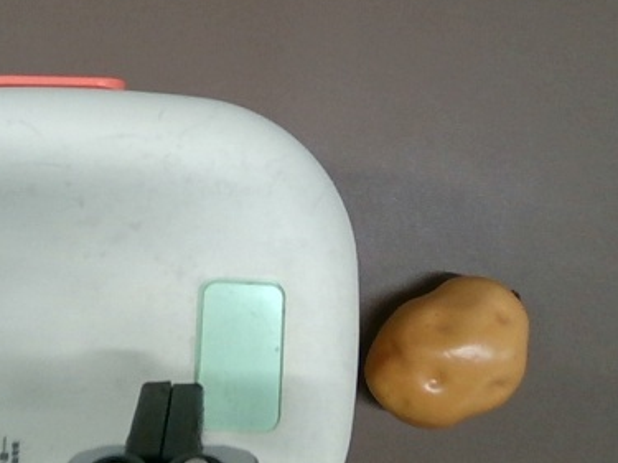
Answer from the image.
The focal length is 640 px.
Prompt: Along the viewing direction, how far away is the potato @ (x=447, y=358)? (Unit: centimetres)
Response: 31.7 cm

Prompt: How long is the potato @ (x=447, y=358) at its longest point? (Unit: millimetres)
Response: 89 mm

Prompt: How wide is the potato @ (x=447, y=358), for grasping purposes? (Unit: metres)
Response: 0.063 m

